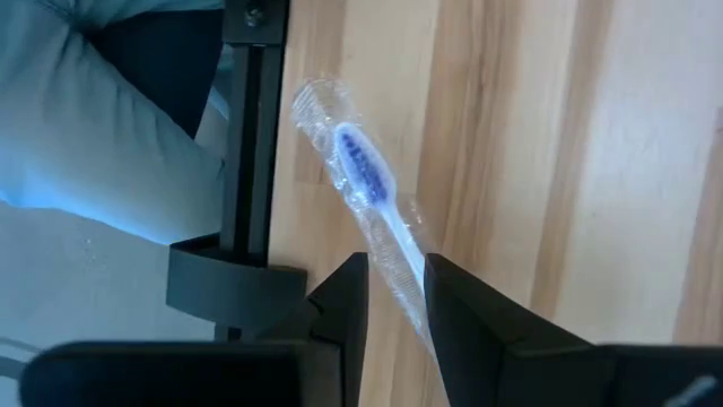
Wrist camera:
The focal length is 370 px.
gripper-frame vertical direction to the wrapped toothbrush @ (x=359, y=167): up
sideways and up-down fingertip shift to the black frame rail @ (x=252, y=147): 5.2 cm left, 2.7 cm up
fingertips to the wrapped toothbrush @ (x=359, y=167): 3.8 cm
